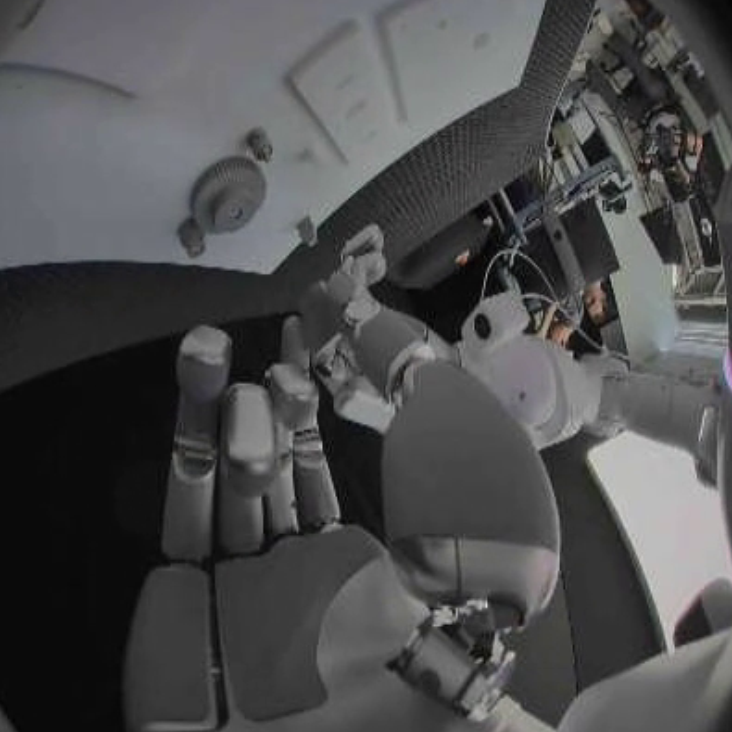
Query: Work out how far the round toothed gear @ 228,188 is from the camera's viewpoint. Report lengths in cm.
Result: around 14.2 centimetres
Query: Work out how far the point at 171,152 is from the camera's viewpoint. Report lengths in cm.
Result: around 10.1 centimetres
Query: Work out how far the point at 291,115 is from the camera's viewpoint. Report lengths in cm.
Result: around 13.7 centimetres
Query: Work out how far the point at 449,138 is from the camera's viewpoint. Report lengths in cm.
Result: around 26.4 centimetres
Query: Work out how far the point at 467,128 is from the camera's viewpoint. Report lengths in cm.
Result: around 26.0 centimetres
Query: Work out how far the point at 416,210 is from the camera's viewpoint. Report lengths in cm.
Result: around 43.3 centimetres
